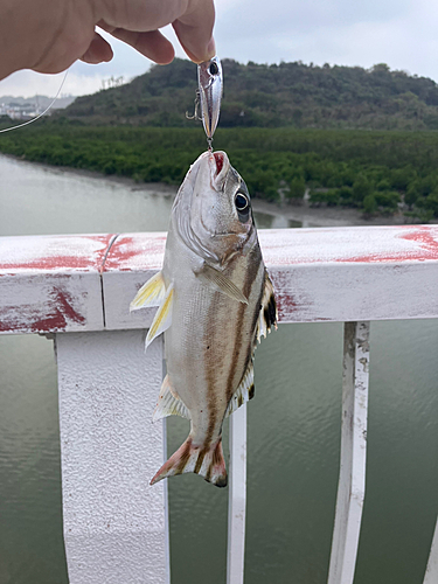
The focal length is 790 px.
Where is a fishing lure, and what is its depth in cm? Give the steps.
Location: (208, 96)
Edges: (208, 148), (210, 58)
Apparent span = √((210 - 208)² + (148 - 58)²) = 90 px
Real span ≈ 5.7 cm
Depth = focal length · real span / apparent span = 790 · 5.7 / 90 = 50.0 cm
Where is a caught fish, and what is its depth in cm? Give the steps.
Location: (208, 312)
Edges: (201, 475), (217, 153)
Apparent span = √((217 - 201)² + (475 - 153)²) = 322 px
Real span ≈ 19.3 cm
Depth = focal length · real span / apparent span = 790 · 19.3 / 322 = 47.4 cm
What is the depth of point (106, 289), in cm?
61.5
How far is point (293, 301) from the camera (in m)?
0.637
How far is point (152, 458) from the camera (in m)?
0.663
